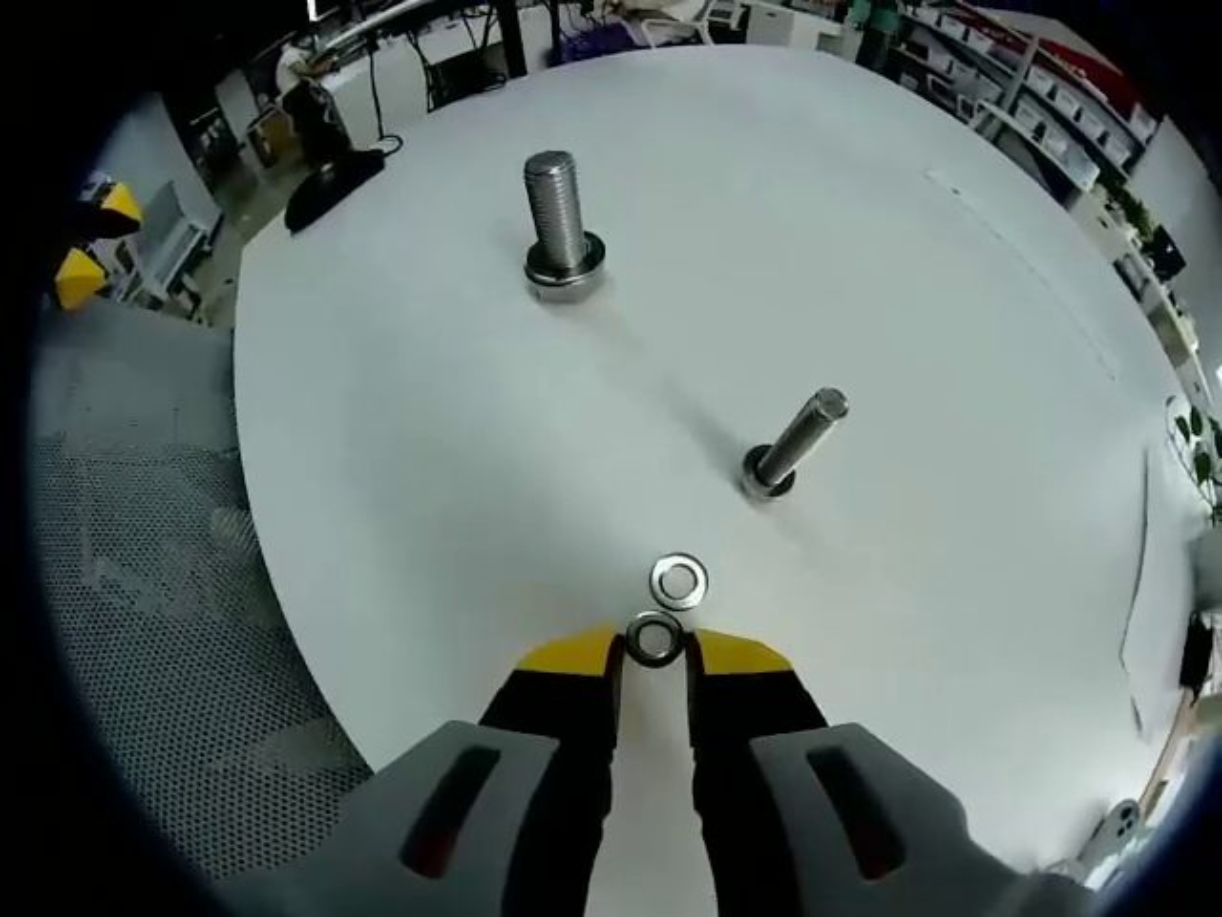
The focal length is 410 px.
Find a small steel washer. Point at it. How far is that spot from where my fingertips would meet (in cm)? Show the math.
Where the fingertips would meet: at (668, 622), depth: about 12.8 cm
Small steel washer: at (676, 602), depth: about 12.6 cm
Forward = object depth - fingertip depth = 12.6 - 12.8 = -0.2 cm
Right of the fingertips: about 0.2 cm
Down from the fingertips: about -0.8 cm
Total distance = sqrt(forward^2 + right^2 + down^2) = sqrt((-0.2)^2 + 0.2^2 + (-0.8)^2) = 0.8 cm
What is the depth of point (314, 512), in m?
0.137
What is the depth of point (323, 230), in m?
0.218
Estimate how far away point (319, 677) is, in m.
0.112
